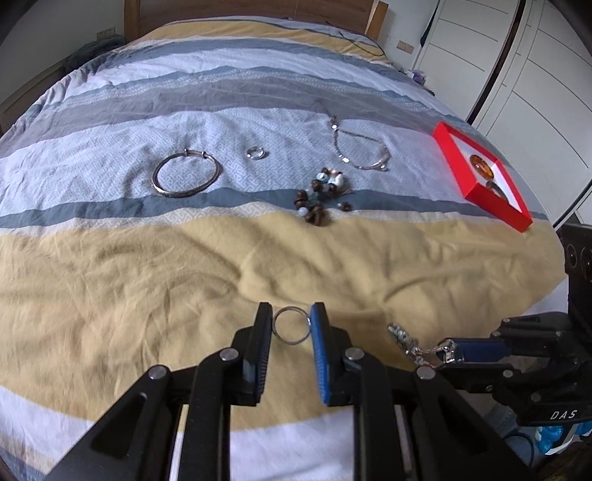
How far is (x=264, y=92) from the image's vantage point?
0.352m

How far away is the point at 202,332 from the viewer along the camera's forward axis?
13.3 centimetres

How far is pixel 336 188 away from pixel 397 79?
0.989 metres

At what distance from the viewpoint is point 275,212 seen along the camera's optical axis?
0.197 metres

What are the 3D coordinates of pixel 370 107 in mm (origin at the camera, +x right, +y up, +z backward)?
(151, 269, -408)

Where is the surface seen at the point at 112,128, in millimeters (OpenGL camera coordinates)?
(-267, 167, -241)

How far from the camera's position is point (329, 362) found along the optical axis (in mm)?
74

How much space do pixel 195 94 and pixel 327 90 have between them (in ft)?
0.857

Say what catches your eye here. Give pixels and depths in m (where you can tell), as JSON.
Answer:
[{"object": "small ring", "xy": [255, 153]}, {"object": "wooden headboard", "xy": [249, 6]}, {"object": "red open box", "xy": [484, 180], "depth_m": 0.372}, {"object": "chain necklace", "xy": [359, 149]}, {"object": "bead bracelet", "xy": [320, 200]}, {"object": "silver bangle", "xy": [186, 175]}]

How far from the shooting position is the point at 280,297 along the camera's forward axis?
0.159 metres

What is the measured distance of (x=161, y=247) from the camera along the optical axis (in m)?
0.161

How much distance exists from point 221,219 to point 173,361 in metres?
0.115

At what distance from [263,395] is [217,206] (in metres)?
0.151

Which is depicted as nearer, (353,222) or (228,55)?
(353,222)

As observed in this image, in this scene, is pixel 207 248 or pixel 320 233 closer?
pixel 207 248

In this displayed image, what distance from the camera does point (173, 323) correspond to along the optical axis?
131mm

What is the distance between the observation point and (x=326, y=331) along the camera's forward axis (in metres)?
0.092
